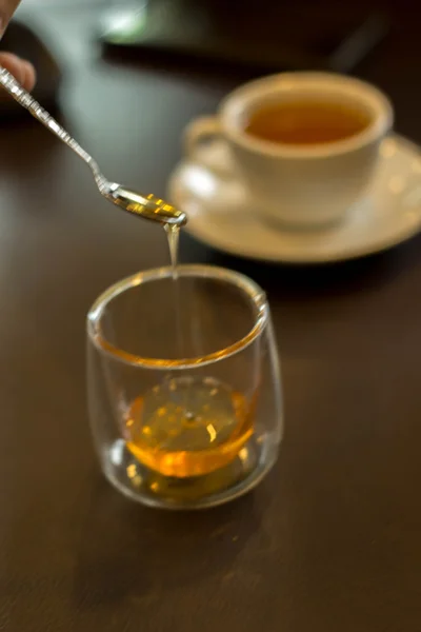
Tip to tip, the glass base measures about 6.6 centimetres.
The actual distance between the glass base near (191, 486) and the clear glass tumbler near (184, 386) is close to 4.2 centimetres.
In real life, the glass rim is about 7.8 centimetres long.
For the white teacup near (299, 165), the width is 10.2 centimetres.
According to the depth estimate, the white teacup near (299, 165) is 61.8 centimetres from the camera.
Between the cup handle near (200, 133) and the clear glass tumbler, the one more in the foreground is the clear glass tumbler.
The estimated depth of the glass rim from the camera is 54.7 centimetres.
